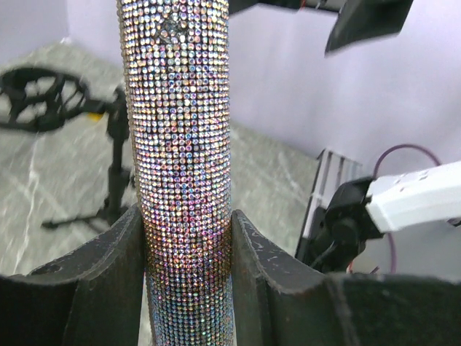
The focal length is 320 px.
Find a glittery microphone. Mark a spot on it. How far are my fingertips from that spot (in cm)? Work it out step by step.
Where the fingertips would meet: at (192, 213), depth ~ 14.9 cm
Glittery microphone: at (172, 29), depth ~ 9.6 cm
Forward = object depth - fingertip depth = 9.6 - 14.9 = -5.3 cm
Right of the fingertips ~ -0.4 cm
Down from the fingertips ~ -6.2 cm
Total distance = sqrt(forward**2 + right**2 + down**2) = sqrt((-5.3)**2 + (-0.4)**2 + (-6.2)**2) = 8.2 cm
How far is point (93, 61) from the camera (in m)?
0.759
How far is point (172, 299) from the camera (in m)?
0.122
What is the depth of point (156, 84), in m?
0.101
